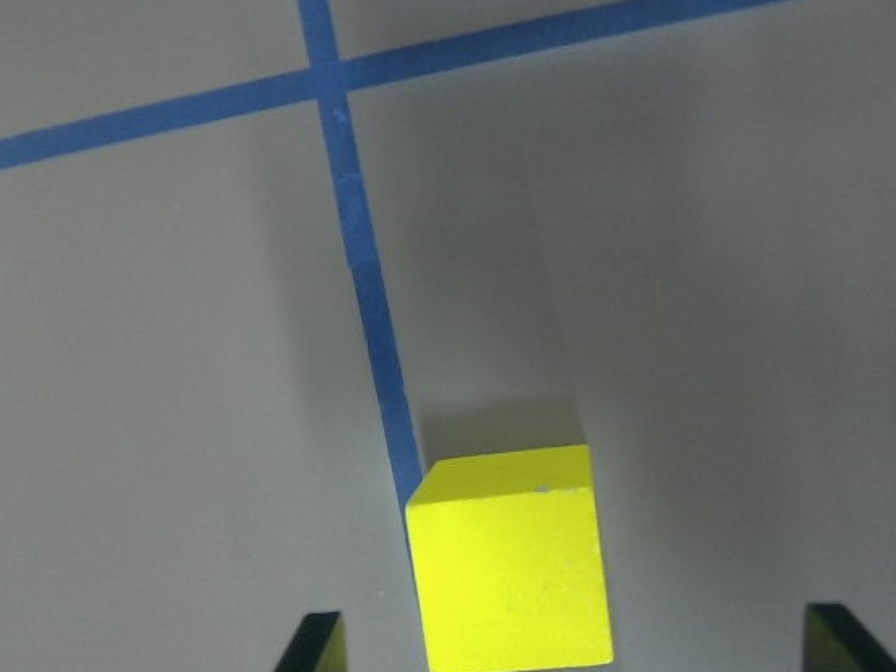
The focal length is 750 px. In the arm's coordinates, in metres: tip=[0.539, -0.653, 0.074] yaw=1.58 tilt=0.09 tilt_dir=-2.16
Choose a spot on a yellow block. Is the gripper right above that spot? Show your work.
Yellow block: pixel (504, 543)
Going straight down, the gripper lands at: (571, 564)
Error right in the image ~ -0.018 m
Error up in the image ~ 0.006 m
Image right, in the arm's axes = (cos(yaw), sin(yaw)) = (cos(1.58), sin(1.58)) = (-0.009, 1.000)
Image up, in the arm's axes = (-sin(yaw), cos(yaw)) = (-1.000, -0.009)
Move = error right * image right + error up * image up = -0.018 * (-0.009, 1.000) + 0.006 * (-1.000, -0.009) = (-0.006, -0.018) m
New position = tip + move = (0.539, -0.653) + (-0.006, -0.018) = (0.533, -0.671) m
Distance to move = sqrt((-0.006)**2 + (-0.018)**2) = 0.019 m
Lined up (within 0.02 m)? 0.019 < 0.02, so yes
